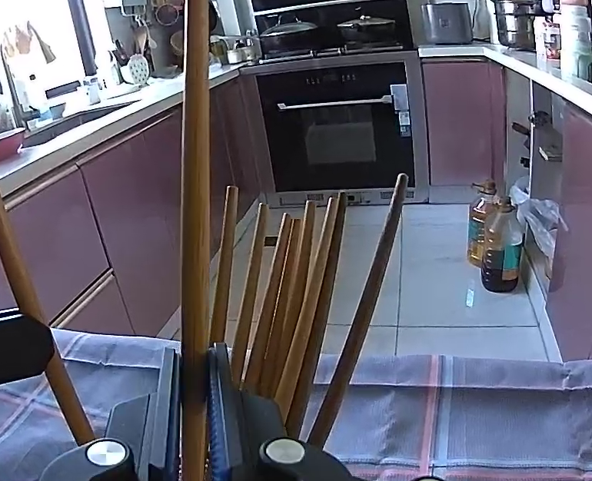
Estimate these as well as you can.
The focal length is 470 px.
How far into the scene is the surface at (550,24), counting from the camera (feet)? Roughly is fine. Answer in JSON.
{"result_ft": 5}
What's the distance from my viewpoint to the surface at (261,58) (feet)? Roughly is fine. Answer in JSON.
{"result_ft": 8}
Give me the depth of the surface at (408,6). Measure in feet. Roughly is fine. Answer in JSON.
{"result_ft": 8}
